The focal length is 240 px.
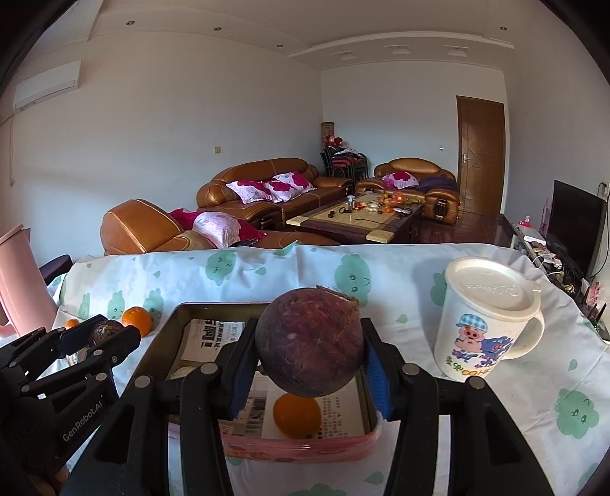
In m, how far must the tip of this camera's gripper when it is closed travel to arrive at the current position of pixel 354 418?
0.10

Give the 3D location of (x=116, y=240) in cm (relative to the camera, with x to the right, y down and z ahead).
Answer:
(-121.9, -14.3, 112.4)

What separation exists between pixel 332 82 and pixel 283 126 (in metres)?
1.70

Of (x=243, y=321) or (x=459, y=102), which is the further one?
(x=459, y=102)

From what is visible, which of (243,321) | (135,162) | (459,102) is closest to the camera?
(243,321)

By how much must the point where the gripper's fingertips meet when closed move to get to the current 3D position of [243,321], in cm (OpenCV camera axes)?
(-7.6, 3.2, 13.0)

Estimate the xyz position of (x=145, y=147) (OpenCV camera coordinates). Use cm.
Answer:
(-168.3, -120.0, 177.6)

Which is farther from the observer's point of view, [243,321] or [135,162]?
[135,162]

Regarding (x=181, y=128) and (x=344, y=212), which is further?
(x=181, y=128)

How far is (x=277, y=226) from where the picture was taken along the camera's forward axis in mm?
2319

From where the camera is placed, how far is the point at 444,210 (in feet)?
8.98

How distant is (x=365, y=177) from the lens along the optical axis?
4048mm

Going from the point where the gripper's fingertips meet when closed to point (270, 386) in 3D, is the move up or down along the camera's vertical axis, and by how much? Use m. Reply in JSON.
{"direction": "down", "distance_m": 0.078}

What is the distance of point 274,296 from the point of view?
0.28 m

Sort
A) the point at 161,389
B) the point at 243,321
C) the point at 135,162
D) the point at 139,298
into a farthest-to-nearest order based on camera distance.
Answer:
the point at 135,162 → the point at 139,298 → the point at 243,321 → the point at 161,389

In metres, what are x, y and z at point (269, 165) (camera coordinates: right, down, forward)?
(-0.527, -1.332, 2.997)

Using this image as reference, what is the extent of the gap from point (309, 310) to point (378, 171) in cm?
406.9

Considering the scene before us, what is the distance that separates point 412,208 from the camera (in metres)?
1.91

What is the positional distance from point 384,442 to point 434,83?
4.68m

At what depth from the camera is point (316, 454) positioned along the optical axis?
4.50 inches

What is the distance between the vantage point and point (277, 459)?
0.403 feet

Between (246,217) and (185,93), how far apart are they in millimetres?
1788

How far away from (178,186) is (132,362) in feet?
8.47

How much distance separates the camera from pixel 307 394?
0.284 feet

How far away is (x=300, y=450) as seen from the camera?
0.365ft

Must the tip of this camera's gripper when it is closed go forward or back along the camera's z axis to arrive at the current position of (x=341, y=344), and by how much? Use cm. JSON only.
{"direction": "back", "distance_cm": 4.2}

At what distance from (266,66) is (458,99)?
324.2 cm
